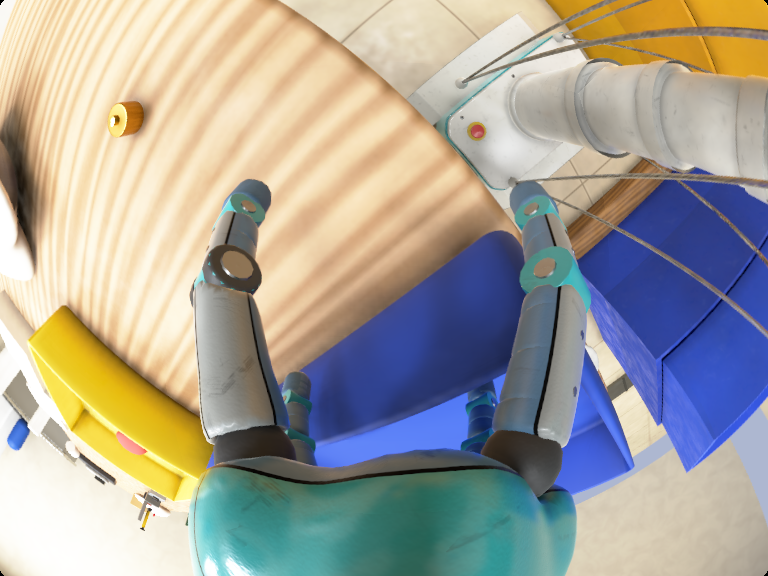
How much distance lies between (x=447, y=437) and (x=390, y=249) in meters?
0.206

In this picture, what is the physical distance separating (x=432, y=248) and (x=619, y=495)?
23.451ft

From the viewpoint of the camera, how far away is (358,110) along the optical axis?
0.462 feet

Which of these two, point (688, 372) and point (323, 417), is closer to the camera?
point (323, 417)

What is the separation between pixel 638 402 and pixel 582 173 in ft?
7.383

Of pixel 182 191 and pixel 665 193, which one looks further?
pixel 665 193

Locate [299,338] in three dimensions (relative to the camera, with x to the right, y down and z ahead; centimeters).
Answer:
(-7.1, 4.2, 23.2)

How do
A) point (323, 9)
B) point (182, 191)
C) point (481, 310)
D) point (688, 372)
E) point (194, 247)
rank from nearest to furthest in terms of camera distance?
point (481, 310) < point (182, 191) < point (194, 247) < point (688, 372) < point (323, 9)

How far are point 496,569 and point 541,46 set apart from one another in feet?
2.732

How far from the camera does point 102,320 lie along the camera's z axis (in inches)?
9.39

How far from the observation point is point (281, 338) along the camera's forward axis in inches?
9.17

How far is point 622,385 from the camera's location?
1468 mm

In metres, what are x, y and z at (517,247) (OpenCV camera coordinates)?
(0.059, -0.018, 0.118)

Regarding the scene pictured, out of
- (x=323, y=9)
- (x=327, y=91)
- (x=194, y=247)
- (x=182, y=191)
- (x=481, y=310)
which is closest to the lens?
(x=481, y=310)

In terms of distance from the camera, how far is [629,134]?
0.237m

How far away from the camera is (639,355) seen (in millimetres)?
643

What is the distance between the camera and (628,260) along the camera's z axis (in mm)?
724

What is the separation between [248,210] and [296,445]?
0.089m

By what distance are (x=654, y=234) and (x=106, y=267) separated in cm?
131.8

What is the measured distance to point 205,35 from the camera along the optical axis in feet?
0.347

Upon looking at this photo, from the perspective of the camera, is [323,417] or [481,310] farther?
[323,417]

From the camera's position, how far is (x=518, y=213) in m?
0.083

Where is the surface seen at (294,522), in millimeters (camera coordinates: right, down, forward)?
(-11, 29, 26)
